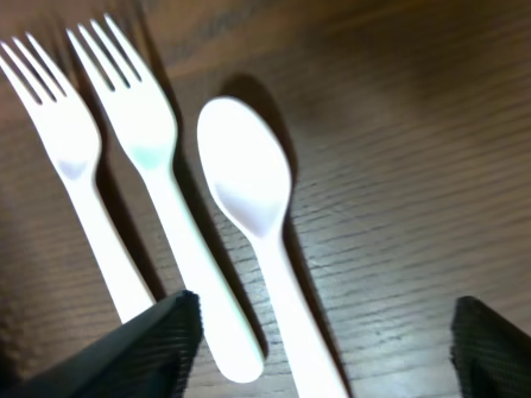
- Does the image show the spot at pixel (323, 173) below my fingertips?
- No.
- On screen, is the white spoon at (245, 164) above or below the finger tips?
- In the photo, the white spoon at (245, 164) is above the finger tips.
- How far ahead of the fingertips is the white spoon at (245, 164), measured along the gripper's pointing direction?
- 2.7 in or so.
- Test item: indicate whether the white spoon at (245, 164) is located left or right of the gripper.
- Left.
